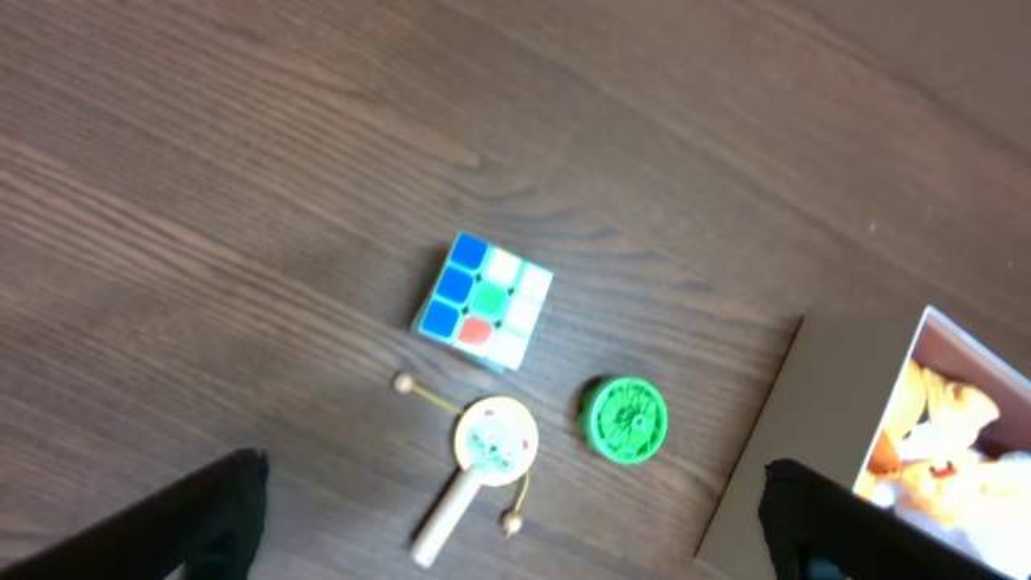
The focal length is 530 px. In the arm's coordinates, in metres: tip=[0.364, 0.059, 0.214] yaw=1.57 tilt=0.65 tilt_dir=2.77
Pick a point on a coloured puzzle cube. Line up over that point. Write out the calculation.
Coloured puzzle cube: pixel (485, 300)
Going straight down, the gripper lands at: (416, 398)
Gap right in the image ≈ 0.029 m
Gap up in the image ≈ 0.053 m
Image right, in the arm's axes = (cos(yaw), sin(yaw)) = (cos(1.57), sin(1.57)) = (0.001, 1.000)
Image up, in the arm's axes = (-sin(yaw), cos(yaw)) = (-1.000, 0.001)
Move = gap right × image right + gap up × image up = 0.029 × (0.001, 1.000) + 0.053 × (-1.000, 0.001) = (-0.053, 0.029) m
New position = tip + move = (0.364, 0.059) + (-0.053, 0.029) = (0.311, 0.088) m
Length of the move = √((-0.053)² + 0.029²) = 0.060 m
Lined up already (within 0.02 m)? 0.060 ≥ 0.02, so no
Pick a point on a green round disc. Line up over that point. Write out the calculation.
Green round disc: pixel (624, 418)
Going straight down, the gripper lands at: (416, 398)
Gap right in the image ≈ 0.123 m
Gap up in the image ≈ -0.011 m
Image right, in the arm's axes = (cos(yaw), sin(yaw)) = (cos(1.57), sin(1.57)) = (0.001, 1.000)
Image up, in the arm's axes = (-sin(yaw), cos(yaw)) = (-1.000, 0.001)
Move = gap right × image right + gap up × image up = 0.123 × (0.001, 1.000) + (-0.011) × (-1.000, 0.001) = (0.011, 0.123) m
New position = tip + move = (0.364, 0.059) + (0.011, 0.123) = (0.375, 0.182) m
Length of the move = √(0.011² + 0.123²) = 0.123 m
Lined up already (within 0.02 m)? 0.123 ≥ 0.02, so no
